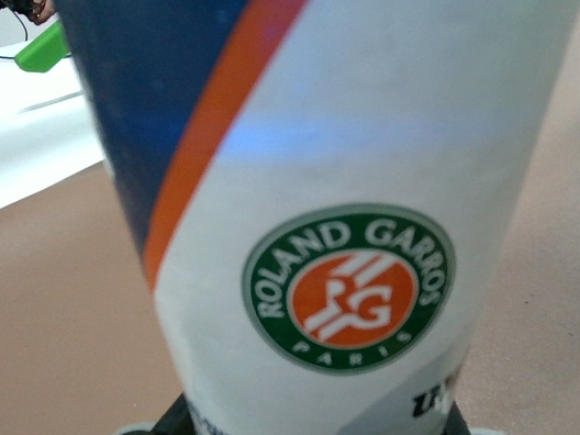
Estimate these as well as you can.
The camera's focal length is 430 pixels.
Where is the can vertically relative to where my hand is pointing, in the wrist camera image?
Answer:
8.5 cm up
